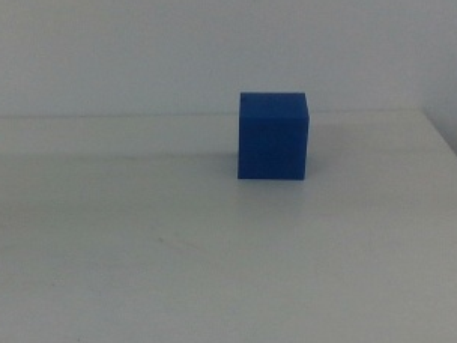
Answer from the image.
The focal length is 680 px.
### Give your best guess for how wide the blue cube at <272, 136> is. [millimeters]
49

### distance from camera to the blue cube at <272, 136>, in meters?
0.496

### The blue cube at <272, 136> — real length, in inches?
2.7

